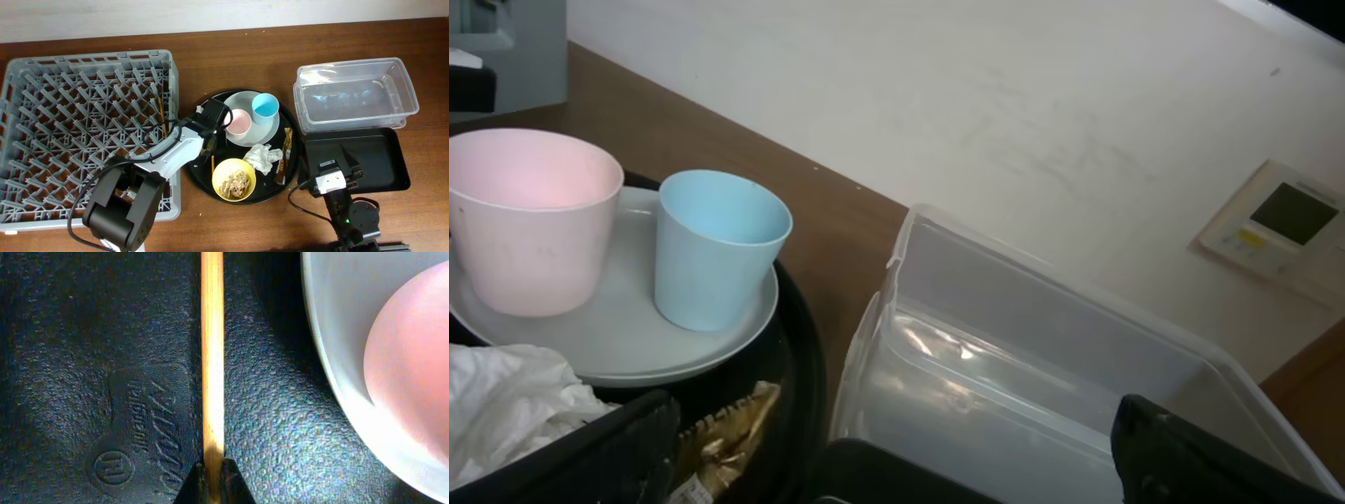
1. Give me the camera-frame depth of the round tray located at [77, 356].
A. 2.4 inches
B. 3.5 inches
B
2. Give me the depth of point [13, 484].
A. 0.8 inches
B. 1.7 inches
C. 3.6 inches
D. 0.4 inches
C
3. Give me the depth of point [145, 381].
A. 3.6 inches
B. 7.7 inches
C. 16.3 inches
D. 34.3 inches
A
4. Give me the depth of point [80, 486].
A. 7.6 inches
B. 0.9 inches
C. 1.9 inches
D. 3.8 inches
D
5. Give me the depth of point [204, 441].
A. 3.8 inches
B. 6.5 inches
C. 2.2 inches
A
